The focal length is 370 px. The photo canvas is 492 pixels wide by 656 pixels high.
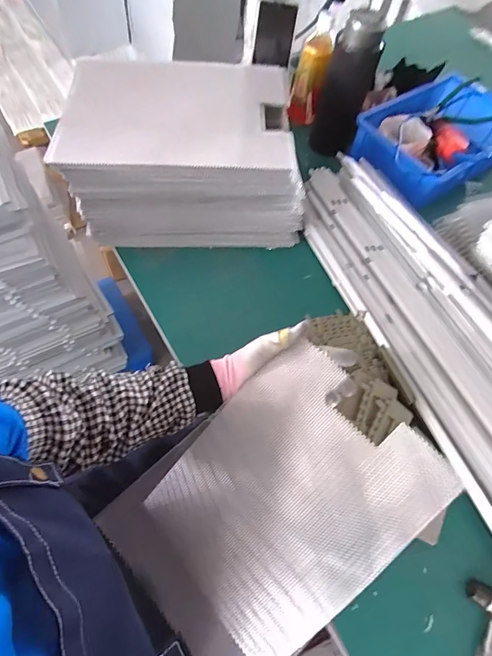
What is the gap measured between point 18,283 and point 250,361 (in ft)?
1.235

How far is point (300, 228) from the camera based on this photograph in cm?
64.3

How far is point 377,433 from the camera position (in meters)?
0.477

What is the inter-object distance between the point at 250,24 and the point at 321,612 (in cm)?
97.5

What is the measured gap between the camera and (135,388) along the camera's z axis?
0.444 metres

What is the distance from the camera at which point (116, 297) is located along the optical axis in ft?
4.828

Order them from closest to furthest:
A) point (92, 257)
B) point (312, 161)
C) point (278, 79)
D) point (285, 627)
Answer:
1. point (285, 627)
2. point (278, 79)
3. point (312, 161)
4. point (92, 257)

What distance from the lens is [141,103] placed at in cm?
61.5

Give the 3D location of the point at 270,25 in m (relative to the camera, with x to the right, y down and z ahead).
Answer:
(0.046, -0.592, 0.748)

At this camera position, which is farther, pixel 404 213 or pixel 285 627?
pixel 404 213

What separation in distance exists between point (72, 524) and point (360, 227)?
583 millimetres

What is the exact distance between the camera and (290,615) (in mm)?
416

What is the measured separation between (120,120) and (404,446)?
2.115 feet

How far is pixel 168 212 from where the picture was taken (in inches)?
23.21

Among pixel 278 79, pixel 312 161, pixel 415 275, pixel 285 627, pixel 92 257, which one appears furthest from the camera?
pixel 92 257

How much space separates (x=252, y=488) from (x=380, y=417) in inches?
7.37

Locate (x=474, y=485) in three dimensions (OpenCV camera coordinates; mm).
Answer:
(288, 200, 487)

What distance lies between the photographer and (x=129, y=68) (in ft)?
2.100

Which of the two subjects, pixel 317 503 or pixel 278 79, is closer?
pixel 317 503

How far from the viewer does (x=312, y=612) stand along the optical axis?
41.3 cm

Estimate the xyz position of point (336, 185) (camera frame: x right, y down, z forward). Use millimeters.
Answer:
(166, -263, 711)

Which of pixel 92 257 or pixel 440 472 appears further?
pixel 92 257

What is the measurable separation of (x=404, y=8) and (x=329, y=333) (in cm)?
157.8
